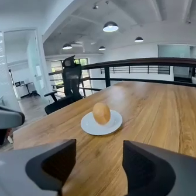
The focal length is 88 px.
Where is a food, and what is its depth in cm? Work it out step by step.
Pixel: (101, 113)
Opposite edges: (101, 102), (101, 124)
Size in the image = 124 - 102 = 22 px
True size ≈ 7.3 cm
Depth = focal length * true size / size in the image = 88 * 7.3 / 22 = 29.2 cm
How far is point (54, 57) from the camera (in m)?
5.003
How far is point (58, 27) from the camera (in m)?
3.726
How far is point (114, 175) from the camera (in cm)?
14.7
